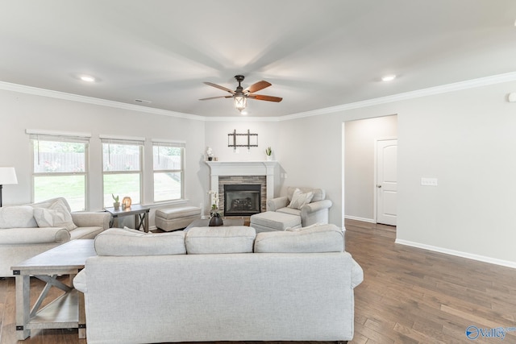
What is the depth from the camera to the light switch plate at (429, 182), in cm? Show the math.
Edge pixels: (420, 181), (437, 182)
Real size parallel to the image plane ≈ 29.2 cm
Apparent size = √((437 − 420)² + (182 − 181)²) = 17 px
Focal length ≈ 220 px
Depth = focal length × real size ÷ apparent size = 220 × 29.2 ÷ 17 = 377.9 cm
